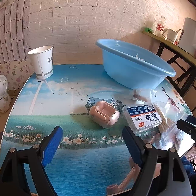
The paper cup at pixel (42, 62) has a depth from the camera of 7.6 inches.
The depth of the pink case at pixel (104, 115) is 5.5 inches.
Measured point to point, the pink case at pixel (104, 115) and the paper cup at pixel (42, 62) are 7.9 inches apart.
